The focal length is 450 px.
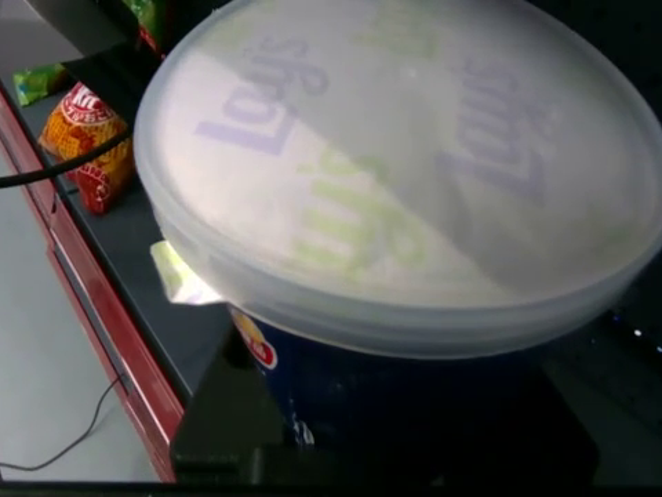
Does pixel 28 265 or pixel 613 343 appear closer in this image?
pixel 613 343

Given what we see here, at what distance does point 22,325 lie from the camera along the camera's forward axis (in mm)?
1389

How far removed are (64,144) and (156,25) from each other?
30.1 centimetres

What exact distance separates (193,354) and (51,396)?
3.767 feet

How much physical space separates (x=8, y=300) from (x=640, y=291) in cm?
170.4

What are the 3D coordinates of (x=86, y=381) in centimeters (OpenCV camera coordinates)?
(-71.7, 39.0, 128.4)

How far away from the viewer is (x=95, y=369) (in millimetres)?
1305

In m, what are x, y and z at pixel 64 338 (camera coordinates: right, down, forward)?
(-0.831, 0.282, 1.364)

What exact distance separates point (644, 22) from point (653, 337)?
237 millimetres

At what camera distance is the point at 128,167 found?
1.679 ft

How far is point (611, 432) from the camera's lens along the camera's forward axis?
15.26 inches

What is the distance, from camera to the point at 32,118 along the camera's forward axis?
2.018ft

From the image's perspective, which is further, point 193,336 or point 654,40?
point 193,336

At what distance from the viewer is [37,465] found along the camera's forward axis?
114.5cm

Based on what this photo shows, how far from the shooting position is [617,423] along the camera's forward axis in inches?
15.47

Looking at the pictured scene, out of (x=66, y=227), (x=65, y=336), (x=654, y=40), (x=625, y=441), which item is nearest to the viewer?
(x=654, y=40)

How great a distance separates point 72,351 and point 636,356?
143.5cm

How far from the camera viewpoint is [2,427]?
120.4cm

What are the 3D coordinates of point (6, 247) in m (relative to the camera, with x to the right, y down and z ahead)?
(-1.171, -0.002, 1.570)

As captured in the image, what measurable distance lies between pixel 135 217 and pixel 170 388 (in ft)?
0.708

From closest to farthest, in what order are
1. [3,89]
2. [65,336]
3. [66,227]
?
[66,227] < [3,89] < [65,336]

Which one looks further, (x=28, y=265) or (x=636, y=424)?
(x=28, y=265)

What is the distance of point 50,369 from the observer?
130.6cm
